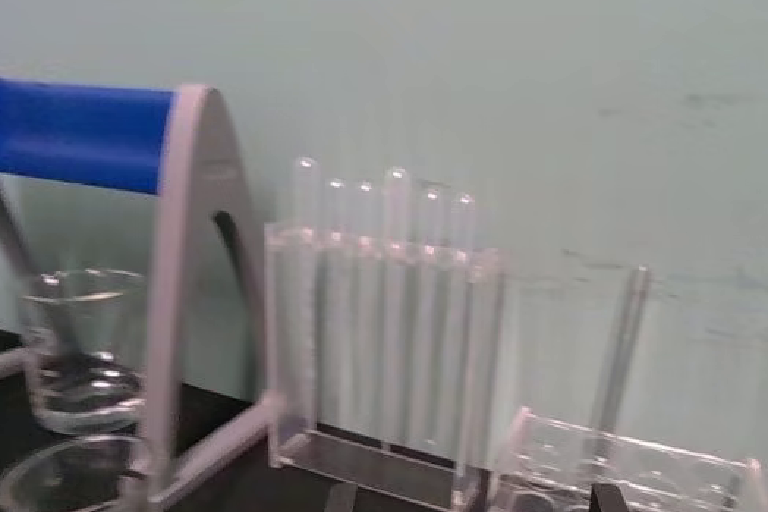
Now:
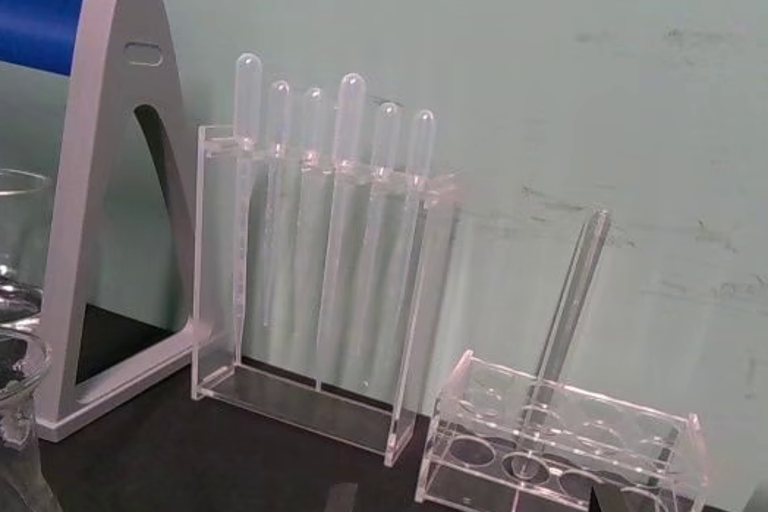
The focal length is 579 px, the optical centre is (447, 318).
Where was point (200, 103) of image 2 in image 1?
[267, 205]
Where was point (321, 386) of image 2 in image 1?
[389, 447]
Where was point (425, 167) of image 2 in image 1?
[469, 243]
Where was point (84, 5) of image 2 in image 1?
[169, 137]
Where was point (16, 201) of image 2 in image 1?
[117, 299]
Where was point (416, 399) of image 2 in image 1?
[479, 456]
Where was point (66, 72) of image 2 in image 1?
[153, 191]
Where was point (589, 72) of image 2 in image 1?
[615, 142]
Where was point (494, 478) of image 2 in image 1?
out of view
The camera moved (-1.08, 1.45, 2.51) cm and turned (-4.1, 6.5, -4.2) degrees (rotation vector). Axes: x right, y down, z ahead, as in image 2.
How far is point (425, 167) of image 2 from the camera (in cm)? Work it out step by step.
Same point in image 1: (469, 243)
Lens distortion: small
Without the rotation = (469, 243) rotated by (4.1, -6.5, 4.2) degrees = (410, 200)
Disparity in y = 200 - 167 = 33 px
Pixels from centre = 200 - 318 = -118 px
Depth = (focal length · move down - pixels from centre · move ahead) / disparity = (579 · 1.45 - (-118) · 2.51) / 33 = (839.55 - (-296.18)) / 33 = 1135.73 / 33 = 34.4 cm
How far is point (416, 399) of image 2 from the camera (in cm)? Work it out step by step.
Same point in image 1: (479, 456)
Lens distortion: small
Without the rotation = (479, 456) rotated by (4.1, -6.5, 4.2) degrees = (405, 413)
Disparity in y = 413 - 399 = 14 px
Pixels from centre = 413 - 318 = 95 px
Depth = (focal length · move down - pixels from centre · move ahead) / disparity = (579 · 1.45 - 95 · 2.51) / 14 = (839.55 - 238.45) / 14 = 601.1 / 14 = 42.9 cm
